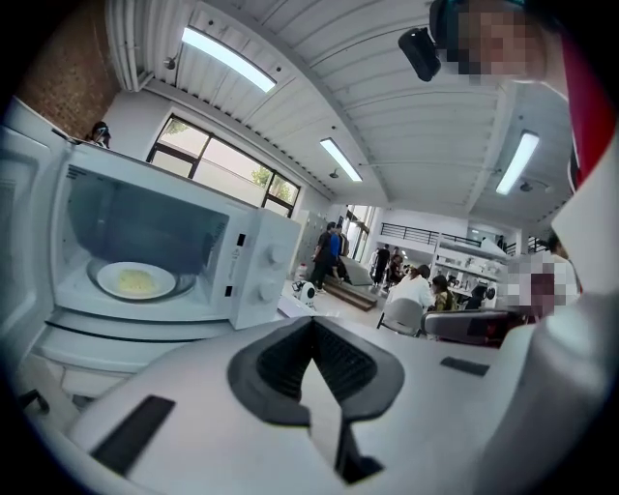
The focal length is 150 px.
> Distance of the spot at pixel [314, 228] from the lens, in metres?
About 3.5 m.
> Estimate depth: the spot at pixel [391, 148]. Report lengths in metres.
Roughly 1.8 m from the viewpoint.
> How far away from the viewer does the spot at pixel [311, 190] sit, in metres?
It's 3.8 m away.
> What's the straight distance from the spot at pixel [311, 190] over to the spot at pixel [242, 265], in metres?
It comes to 3.8 m.
